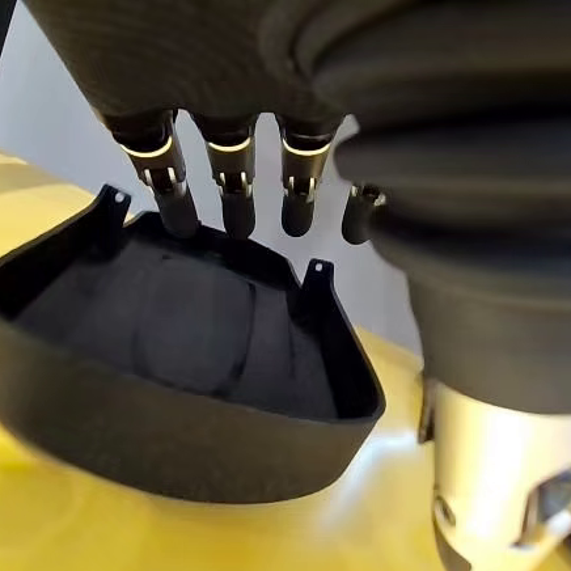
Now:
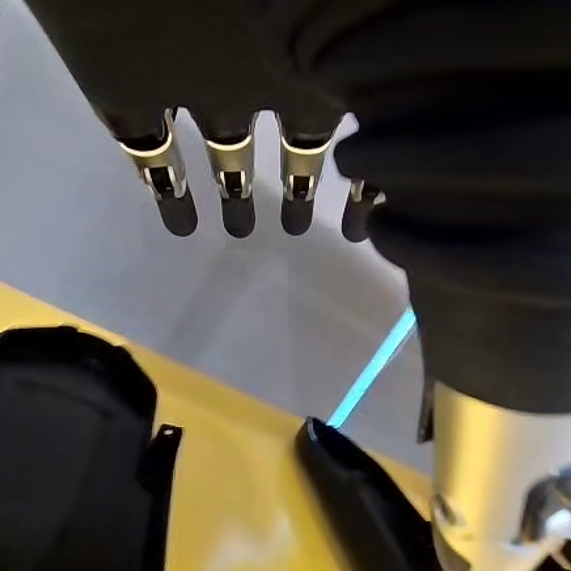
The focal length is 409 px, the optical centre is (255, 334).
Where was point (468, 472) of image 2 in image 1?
on the gripper
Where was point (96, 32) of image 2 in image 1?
on the gripper
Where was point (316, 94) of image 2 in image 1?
on the gripper
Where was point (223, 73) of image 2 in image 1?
on the gripper
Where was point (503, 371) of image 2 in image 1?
on the gripper
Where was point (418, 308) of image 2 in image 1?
on the gripper
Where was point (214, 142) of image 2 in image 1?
on the gripper
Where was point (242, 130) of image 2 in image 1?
on the gripper
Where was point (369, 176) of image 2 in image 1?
on the gripper
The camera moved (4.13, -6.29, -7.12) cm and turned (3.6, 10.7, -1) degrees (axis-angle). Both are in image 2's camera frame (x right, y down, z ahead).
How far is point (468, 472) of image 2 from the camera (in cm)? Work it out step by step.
In image 1: it moves with the camera, so can't triangulate
Estimated depth: about 6.8 cm
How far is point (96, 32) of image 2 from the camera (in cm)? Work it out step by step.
In image 1: it moves with the camera, so can't triangulate
Estimated depth: about 6.9 cm
